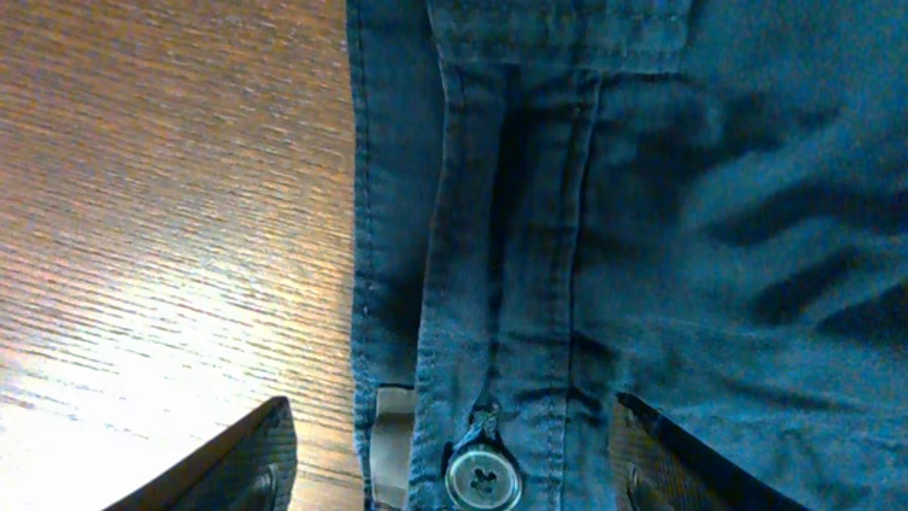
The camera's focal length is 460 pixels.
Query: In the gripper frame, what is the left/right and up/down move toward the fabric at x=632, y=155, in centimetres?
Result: The alignment correction needed for the fabric at x=632, y=155 in the gripper's frame is 3.8 cm right and 4.9 cm up.
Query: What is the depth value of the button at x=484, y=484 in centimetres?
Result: The camera is 11.6 cm from the button at x=484, y=484.
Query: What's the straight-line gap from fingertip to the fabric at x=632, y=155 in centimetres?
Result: Something like 6.7 cm.
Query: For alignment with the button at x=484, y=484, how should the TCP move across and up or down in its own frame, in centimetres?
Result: Aligning the claw with the button at x=484, y=484 in gripper coordinates takes 0.8 cm right and 3.1 cm down.
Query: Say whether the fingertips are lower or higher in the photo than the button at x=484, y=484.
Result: In the photo, the fingertips appear higher than the button at x=484, y=484.
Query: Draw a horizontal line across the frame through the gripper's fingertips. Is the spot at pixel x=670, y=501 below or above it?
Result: In the frame, the spot at pixel x=670, y=501 is below the gripper's fingertips.
